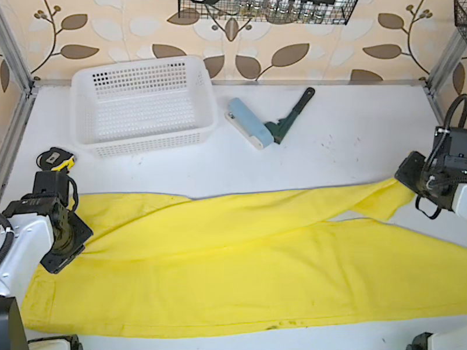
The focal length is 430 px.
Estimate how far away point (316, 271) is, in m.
0.891
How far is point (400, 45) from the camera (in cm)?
116.1
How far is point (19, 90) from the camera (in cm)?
126.1
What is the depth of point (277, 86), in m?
1.228
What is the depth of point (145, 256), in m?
0.921
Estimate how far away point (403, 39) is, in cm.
114.5
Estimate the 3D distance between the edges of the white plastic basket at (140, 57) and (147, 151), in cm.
27.4
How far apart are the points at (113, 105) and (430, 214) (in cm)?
80.4
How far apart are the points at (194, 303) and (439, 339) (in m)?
0.427
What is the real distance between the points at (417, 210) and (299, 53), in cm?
54.4
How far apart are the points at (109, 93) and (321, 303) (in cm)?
73.0
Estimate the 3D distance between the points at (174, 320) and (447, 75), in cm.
99.0
